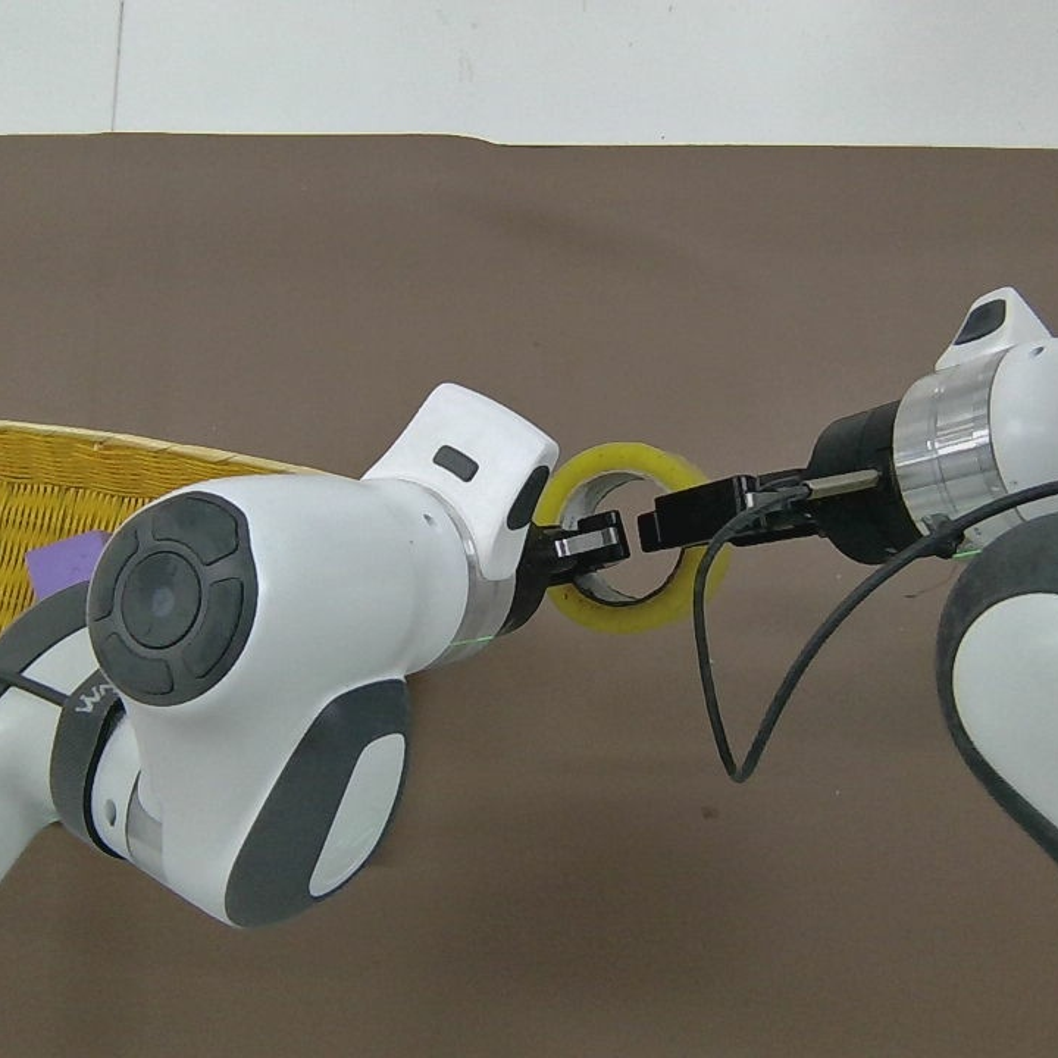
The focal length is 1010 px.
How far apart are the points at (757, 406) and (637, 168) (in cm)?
24.8
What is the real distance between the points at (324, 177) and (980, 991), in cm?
90.5
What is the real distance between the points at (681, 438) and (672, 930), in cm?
41.8
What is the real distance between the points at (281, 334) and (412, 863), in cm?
47.4
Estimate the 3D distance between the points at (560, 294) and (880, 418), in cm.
49.8
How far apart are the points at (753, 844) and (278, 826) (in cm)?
57.7
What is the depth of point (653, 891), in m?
0.843
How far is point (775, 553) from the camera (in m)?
0.884
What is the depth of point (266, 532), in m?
0.336
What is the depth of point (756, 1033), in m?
0.824
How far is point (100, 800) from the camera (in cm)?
38.9
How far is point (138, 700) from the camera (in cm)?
33.7
